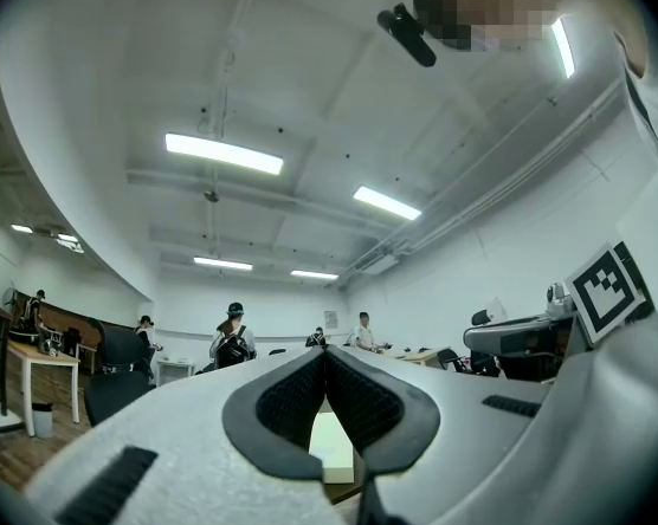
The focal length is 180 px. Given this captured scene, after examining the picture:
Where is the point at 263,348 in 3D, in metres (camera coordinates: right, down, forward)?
(-1.727, 2.304, 4.324)

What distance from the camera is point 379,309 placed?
478.3 cm

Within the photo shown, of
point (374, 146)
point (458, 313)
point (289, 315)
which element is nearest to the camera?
point (374, 146)

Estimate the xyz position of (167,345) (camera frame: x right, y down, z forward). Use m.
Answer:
(-3.923, 2.092, 3.201)

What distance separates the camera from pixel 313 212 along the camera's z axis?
3.279 meters

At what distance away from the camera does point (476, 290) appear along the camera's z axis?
9.063ft

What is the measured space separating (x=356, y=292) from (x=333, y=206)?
3.168m

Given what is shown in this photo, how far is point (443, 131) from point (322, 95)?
192.8cm

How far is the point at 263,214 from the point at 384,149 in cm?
243.3

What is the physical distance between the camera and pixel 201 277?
4.212m

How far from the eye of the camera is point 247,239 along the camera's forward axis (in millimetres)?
3820

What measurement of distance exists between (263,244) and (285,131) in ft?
8.587

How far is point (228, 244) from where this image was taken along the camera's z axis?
12.443 ft

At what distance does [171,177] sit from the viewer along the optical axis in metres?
2.126

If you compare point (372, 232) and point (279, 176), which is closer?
point (279, 176)

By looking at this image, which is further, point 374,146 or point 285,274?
point 285,274

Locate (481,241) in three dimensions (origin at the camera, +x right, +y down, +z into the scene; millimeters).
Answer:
(2819, -367, 2757)

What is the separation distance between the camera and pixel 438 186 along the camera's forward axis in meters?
3.168

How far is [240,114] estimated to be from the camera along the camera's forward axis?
5.599 feet

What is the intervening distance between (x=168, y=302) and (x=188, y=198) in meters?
2.911

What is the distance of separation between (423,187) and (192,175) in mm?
4145

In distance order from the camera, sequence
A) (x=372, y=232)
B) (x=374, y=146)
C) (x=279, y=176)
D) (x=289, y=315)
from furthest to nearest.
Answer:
(x=289, y=315) → (x=372, y=232) → (x=279, y=176) → (x=374, y=146)
